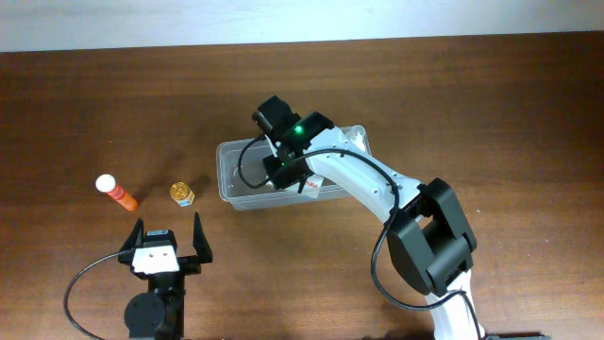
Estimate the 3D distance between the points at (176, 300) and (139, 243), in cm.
14.0
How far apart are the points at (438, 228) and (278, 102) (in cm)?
32.1
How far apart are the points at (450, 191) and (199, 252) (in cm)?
42.3
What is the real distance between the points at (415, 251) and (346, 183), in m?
0.136
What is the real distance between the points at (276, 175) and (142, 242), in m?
0.264
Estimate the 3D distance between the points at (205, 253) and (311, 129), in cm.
28.1
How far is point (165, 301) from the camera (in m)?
0.603
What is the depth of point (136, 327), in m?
0.583
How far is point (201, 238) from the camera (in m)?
0.714
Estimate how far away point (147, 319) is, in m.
0.587
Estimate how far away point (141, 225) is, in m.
0.760
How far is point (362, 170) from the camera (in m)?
0.557
